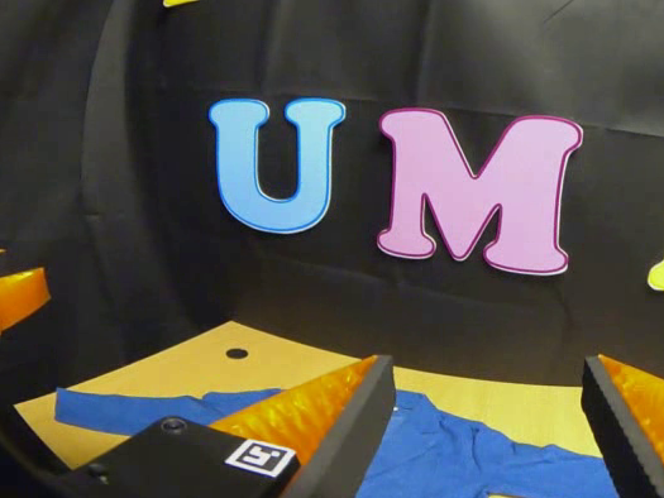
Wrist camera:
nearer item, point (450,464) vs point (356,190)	Point (450,464)
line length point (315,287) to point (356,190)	27.1 centimetres
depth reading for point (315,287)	91.0 centimetres
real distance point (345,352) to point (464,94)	69.8 centimetres
